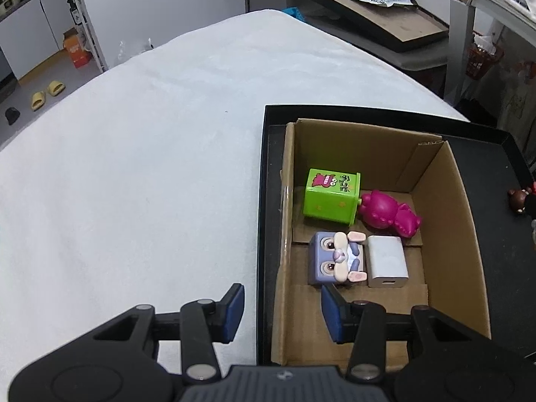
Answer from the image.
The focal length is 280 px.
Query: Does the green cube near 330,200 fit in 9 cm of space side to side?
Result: yes
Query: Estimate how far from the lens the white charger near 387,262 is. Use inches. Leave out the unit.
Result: 9.5
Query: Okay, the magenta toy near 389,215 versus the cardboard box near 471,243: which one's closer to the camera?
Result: cardboard box
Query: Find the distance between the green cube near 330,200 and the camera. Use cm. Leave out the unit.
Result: 24.8
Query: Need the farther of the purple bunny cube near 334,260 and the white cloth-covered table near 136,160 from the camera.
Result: white cloth-covered table
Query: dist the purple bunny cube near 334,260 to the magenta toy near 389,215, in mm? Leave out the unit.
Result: 74
